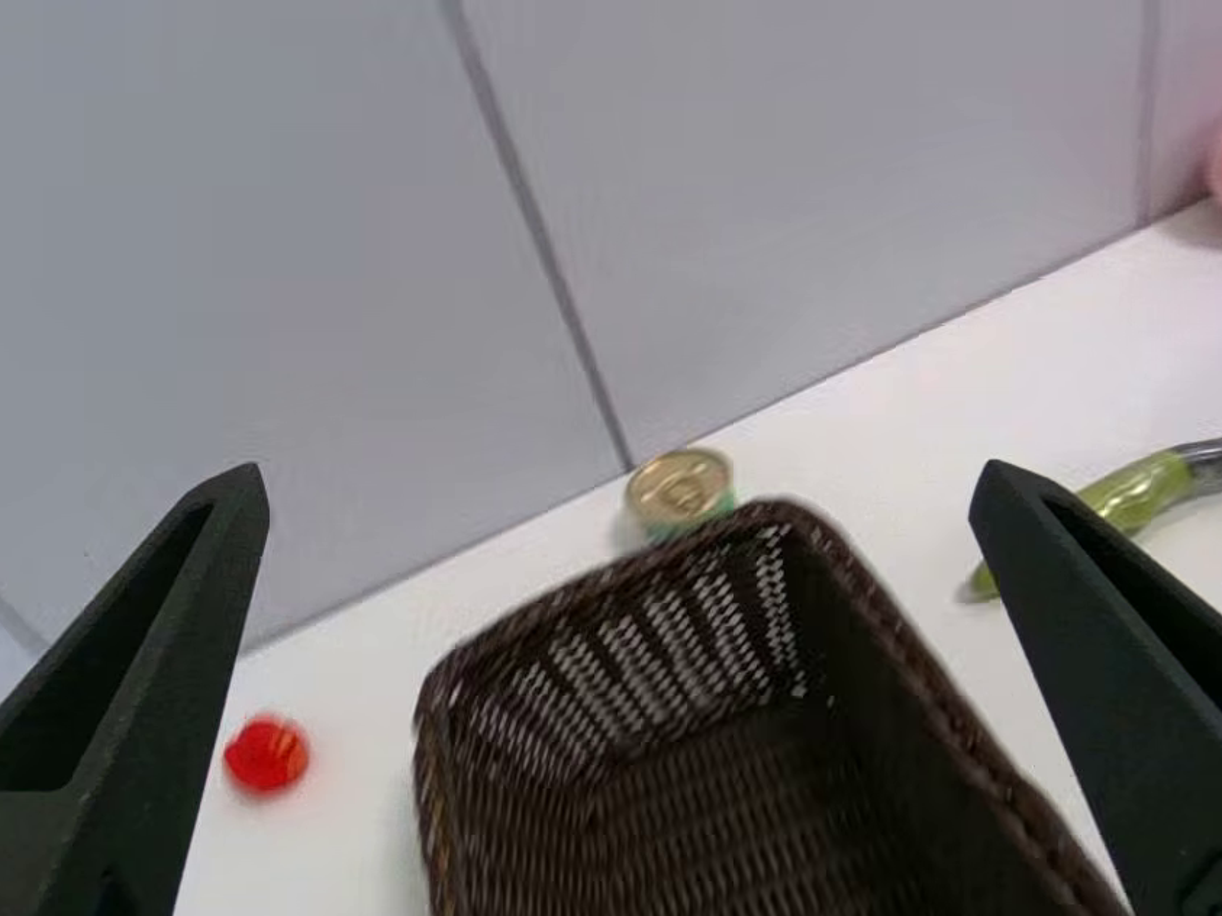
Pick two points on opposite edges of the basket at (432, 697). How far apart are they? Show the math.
Physical size ~ 22.0 cm
Opposite edges: (413, 775), (1005, 754)
Size in the image = sqrt((1005 - 413)**2 + (775 - 754)**2) = 592 px
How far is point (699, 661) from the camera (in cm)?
45.1
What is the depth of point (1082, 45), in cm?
56.3
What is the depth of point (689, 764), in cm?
44.9
